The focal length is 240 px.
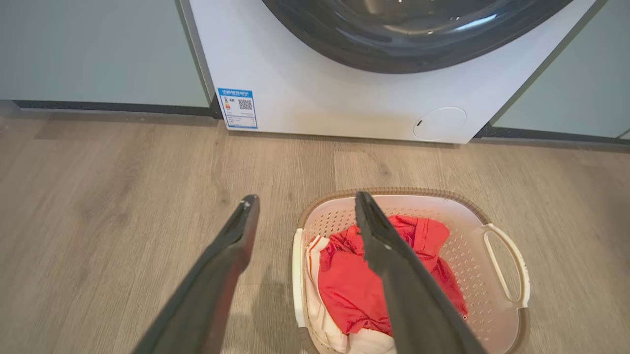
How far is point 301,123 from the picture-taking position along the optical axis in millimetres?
552

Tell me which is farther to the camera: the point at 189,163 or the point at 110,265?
the point at 189,163

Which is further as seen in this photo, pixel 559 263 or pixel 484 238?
pixel 559 263

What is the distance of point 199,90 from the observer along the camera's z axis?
491 millimetres

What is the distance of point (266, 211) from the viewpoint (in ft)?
1.639

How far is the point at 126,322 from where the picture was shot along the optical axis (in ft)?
1.239

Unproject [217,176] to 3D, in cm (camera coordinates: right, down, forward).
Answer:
(-21.6, 1.4, 54.0)

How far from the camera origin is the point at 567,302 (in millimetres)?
444

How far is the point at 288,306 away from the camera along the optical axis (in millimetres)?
408

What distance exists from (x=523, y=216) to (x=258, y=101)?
2.157 ft

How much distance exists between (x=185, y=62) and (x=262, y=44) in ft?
0.515

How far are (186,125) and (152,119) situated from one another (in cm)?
9.5

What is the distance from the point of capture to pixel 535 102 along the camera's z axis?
1.675 ft

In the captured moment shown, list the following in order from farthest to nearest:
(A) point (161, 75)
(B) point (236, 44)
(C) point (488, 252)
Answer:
(A) point (161, 75), (B) point (236, 44), (C) point (488, 252)

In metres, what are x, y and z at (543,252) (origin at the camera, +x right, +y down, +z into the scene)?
(0.498, 0.180, 0.501)

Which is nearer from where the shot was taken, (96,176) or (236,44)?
(236,44)

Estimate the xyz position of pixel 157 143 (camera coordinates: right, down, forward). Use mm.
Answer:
(-381, -64, 579)

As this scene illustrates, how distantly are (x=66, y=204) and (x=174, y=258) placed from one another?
27.9cm

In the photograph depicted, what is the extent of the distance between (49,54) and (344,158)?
2.018ft

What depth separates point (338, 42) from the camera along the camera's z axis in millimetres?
355

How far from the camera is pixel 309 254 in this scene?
38.9 cm

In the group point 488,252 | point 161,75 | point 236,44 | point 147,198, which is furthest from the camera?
point 147,198

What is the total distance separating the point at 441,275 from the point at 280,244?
11.50 inches
